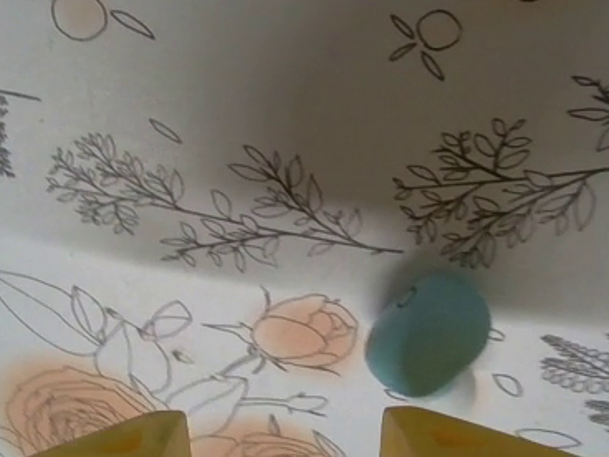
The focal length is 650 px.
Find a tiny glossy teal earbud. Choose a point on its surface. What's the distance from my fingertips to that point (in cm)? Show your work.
Where the fingertips would meet: at (286, 437), depth ≈ 9.3 cm
Tiny glossy teal earbud: at (432, 331), depth ≈ 10.1 cm
Forward = object depth - fingertip depth = 10.1 - 9.3 = 0.8 cm
Right of the fingertips ≈ 2.3 cm
Down from the fingertips ≈ -1.4 cm
Straight-line distance = sqrt(forward^2 + right^2 + down^2) = sqrt(0.8^2 + 2.3^2 + (-1.4)^2) = 2.8 cm
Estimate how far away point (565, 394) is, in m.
0.113
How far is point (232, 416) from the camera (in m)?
0.129
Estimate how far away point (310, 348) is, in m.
0.118
